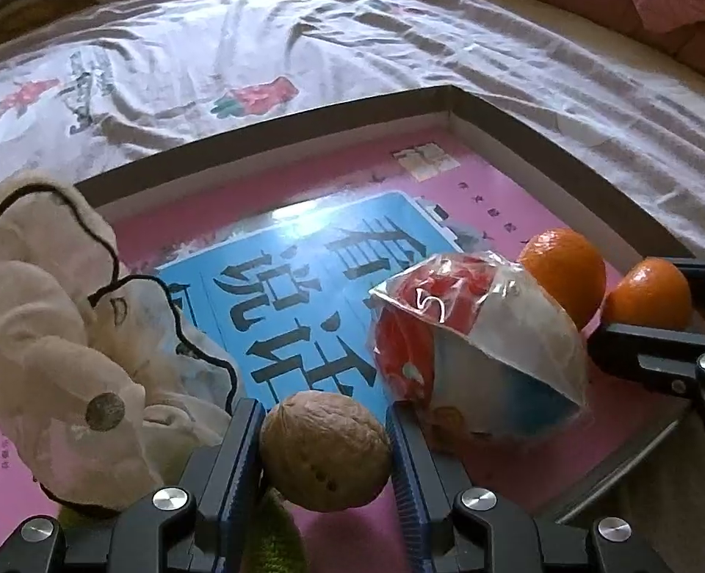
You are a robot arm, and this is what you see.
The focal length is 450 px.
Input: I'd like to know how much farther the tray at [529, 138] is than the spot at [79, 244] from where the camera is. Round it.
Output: 0.12 meters.
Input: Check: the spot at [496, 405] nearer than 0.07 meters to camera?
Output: No.
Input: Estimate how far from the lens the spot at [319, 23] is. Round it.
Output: 0.44 meters.
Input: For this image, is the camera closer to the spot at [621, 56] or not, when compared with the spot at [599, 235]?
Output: No.
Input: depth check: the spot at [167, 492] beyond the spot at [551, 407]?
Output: No.
